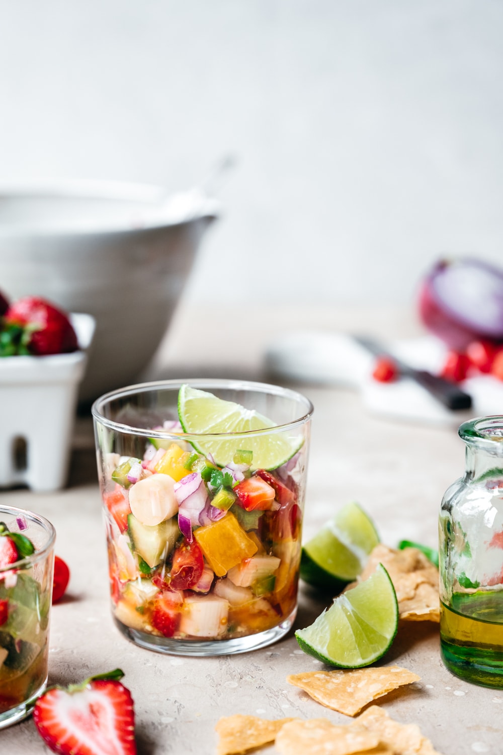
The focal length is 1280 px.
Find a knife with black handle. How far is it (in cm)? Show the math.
Position in the image: (422, 377)
Endpoints: (353, 336), (471, 407)
Apparent span = √((471 - 353)² + (407 - 336)²) = 138 px
True span ≈ 8.0 cm
Depth = focal length × true span / apparent span = 1280 × 8.0 / 138 = 74.2 cm
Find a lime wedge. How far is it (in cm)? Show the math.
Position in the image: (232, 421)
Endpoints: (178, 404), (291, 457)
Apparent span = √((291 - 178)² + (457 - 404)²) = 125 px
True span ≈ 4.4 cm
Depth = focal length × true span / apparent span = 1280 × 4.4 / 125 = 45.1 cm
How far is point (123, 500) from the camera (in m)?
0.434
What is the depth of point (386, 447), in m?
0.692
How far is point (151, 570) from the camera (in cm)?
42.8
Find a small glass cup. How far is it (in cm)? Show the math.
Position in the image: (212, 525)
Endpoints: (194, 380), (210, 654)
Apparent span = √((210 - 194)² + (654 - 380)²) = 274 px
True span ≈ 9.3 cm
Depth = focal length × true span / apparent span = 1280 × 9.3 / 274 = 43.4 cm
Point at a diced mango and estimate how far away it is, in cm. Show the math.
Position in the image: (225, 543)
Endpoints: (205, 525), (241, 560)
Apparent span = √((241 - 205)² + (560 - 525)²) = 50 px
True span ≈ 1.6 cm
Depth = focal length × true span / apparent span = 1280 × 1.6 / 50 = 41.0 cm
